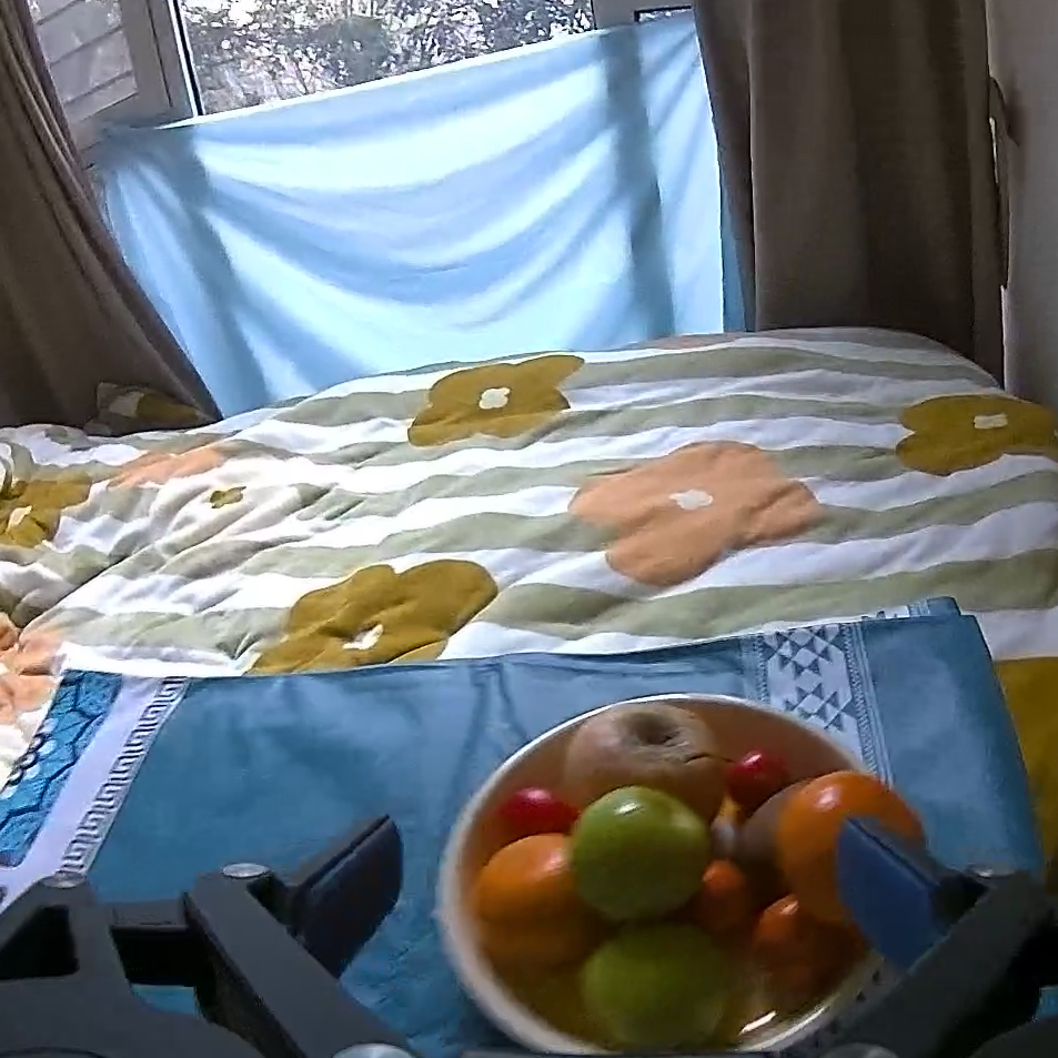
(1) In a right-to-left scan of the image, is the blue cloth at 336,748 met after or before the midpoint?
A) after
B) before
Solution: A
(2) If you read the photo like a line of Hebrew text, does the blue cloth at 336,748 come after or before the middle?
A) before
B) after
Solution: B
